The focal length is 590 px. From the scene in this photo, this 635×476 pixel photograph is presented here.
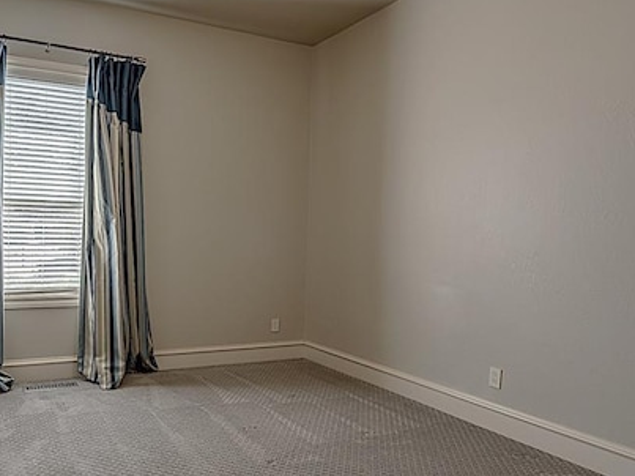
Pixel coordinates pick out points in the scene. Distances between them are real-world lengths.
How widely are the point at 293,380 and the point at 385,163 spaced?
1785 millimetres

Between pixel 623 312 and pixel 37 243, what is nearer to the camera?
pixel 623 312

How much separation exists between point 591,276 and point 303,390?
82.6 inches

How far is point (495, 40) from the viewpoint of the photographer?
3593mm

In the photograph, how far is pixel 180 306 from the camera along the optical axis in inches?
189

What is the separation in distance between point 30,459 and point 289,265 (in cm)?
287

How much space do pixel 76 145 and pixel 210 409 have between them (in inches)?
86.2

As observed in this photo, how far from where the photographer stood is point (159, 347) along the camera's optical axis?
4.70m

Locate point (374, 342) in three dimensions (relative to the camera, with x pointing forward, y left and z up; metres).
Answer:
(4.53, -0.42, -0.79)

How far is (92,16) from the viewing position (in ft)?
14.3

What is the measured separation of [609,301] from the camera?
2.98 m

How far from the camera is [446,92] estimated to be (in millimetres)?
3943

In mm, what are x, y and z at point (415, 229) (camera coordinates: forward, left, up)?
(4186, -673, 63)

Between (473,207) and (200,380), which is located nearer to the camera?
(473,207)

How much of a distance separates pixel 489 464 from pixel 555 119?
5.97ft

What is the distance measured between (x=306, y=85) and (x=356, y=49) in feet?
2.29

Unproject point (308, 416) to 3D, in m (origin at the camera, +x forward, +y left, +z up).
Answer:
(3.65, 0.06, -1.09)

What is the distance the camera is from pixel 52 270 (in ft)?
14.0

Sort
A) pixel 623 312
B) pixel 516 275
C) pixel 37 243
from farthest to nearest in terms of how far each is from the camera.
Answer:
1. pixel 37 243
2. pixel 516 275
3. pixel 623 312

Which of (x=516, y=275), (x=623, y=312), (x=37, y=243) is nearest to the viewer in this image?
(x=623, y=312)

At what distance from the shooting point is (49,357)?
14.0ft

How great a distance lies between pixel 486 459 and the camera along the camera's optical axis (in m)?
3.10

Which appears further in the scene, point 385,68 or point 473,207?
point 385,68
